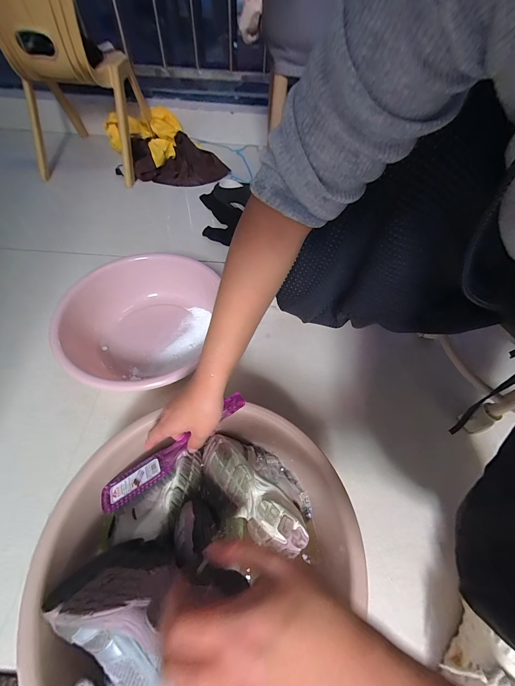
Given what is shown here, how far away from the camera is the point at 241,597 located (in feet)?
0.616

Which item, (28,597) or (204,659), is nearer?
(204,659)

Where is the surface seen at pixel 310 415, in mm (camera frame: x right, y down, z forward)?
(107, 147, 574)

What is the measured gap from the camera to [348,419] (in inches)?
22.28

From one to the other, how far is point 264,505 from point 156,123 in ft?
4.618

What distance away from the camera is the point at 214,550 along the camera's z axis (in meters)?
0.226

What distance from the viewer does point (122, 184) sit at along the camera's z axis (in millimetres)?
1033

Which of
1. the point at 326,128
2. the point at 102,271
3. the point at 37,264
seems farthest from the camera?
the point at 37,264

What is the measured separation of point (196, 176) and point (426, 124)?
106.3 centimetres

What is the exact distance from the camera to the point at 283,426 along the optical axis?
16.43 inches

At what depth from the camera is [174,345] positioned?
25.22 inches

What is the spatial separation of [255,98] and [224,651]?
1.579 m

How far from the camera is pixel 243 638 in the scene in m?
0.170

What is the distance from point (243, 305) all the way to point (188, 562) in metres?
0.299

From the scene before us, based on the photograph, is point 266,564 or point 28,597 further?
point 28,597

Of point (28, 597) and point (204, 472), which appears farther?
point (204, 472)

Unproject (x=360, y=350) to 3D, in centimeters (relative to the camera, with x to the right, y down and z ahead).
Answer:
(22.9, 1.8, 63.4)

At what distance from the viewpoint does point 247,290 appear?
31.2 cm

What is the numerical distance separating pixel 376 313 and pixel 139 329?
50.3 centimetres

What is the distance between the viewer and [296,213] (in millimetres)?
282

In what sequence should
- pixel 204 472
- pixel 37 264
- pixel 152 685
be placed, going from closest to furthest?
1. pixel 152 685
2. pixel 204 472
3. pixel 37 264

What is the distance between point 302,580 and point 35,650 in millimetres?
301

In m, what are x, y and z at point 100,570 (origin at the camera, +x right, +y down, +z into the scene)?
(-0.173, 0.252, 0.313)
